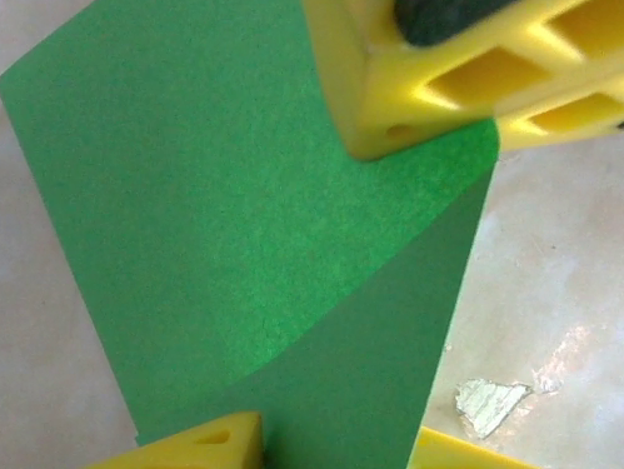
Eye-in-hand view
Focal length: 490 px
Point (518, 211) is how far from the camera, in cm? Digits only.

12.4

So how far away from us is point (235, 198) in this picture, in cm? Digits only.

9.8

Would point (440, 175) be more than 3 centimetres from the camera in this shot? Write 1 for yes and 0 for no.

1

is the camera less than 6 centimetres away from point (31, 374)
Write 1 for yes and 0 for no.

0

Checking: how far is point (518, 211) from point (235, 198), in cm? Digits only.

7.2

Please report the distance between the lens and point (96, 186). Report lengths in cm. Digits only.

11.7

